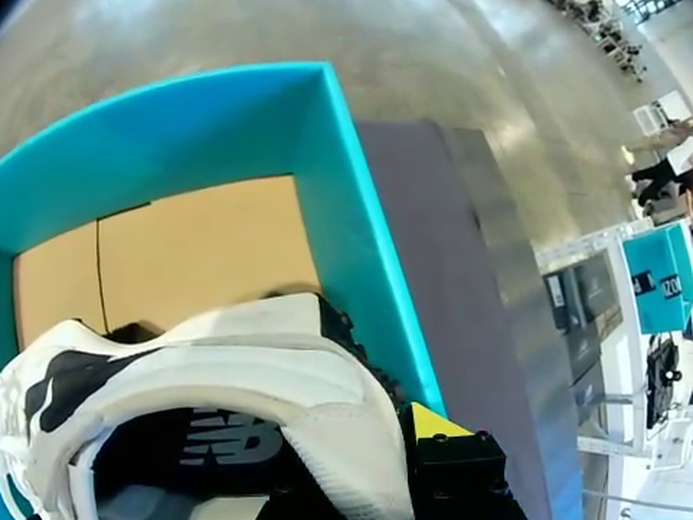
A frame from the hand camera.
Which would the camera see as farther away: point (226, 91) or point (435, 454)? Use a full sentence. In terms of distance to the camera, between point (226, 91) and point (435, 454) the larger belongs to point (226, 91).
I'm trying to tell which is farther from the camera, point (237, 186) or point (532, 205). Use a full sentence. Between point (532, 205) and point (237, 186), the one that lies farther from the camera is point (532, 205).
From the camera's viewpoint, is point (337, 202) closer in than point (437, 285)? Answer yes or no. yes
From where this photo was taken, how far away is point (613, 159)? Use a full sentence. Along the camera's viewing axis, point (613, 159) is 239.7 centimeters out.
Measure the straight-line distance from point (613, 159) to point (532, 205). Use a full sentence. Between point (613, 159) and point (532, 205), the distance is 230.1 centimeters.
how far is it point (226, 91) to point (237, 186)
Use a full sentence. The Euclidean distance from point (226, 91) to point (237, 186) measures 12.0 centimeters.
